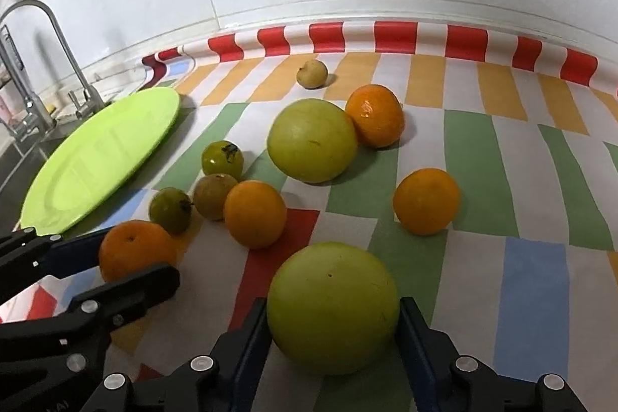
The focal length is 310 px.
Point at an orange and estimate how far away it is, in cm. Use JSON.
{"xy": [375, 115], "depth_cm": 17.4}
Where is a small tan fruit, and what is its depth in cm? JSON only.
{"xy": [312, 73], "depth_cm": 24.6}
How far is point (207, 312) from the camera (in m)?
0.14
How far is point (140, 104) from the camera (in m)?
0.29
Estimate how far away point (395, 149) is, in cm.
19.6
